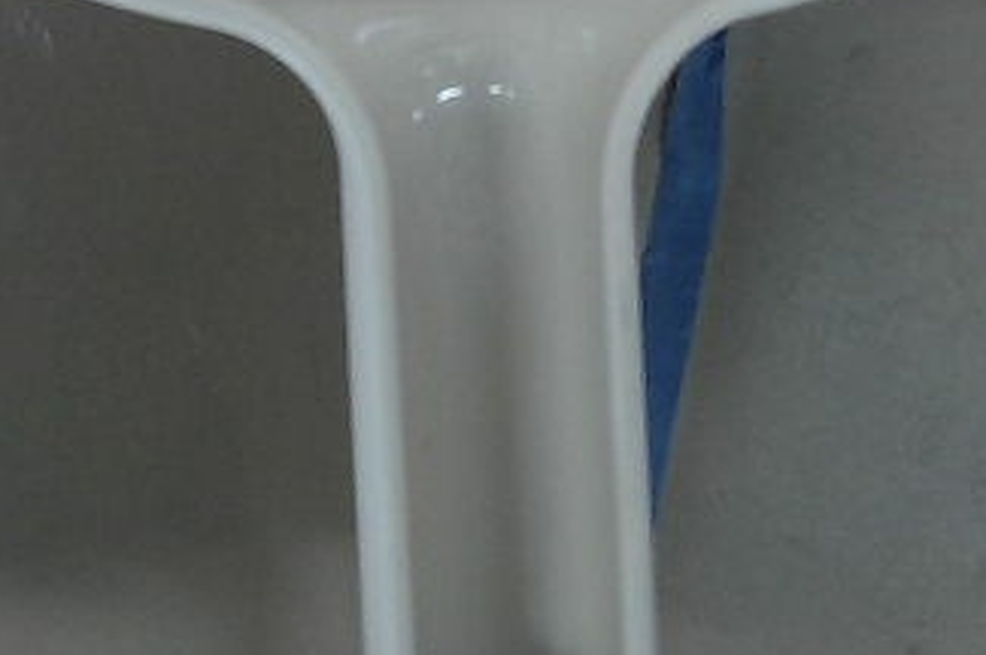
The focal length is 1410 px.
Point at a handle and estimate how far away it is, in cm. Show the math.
Location: (486, 131)
Endpoints: (361, 519), (649, 518)
Size in the image = sqrt((649 - 361)^2 + (519 - 518)^2) = 288 px
True size ≈ 3.1 cm
Distance = focal length * true size / size in the image = 1410 * 3.1 / 288 = 15.2 cm
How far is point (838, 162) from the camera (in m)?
0.219
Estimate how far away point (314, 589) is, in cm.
22.0
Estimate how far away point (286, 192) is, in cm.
21.0
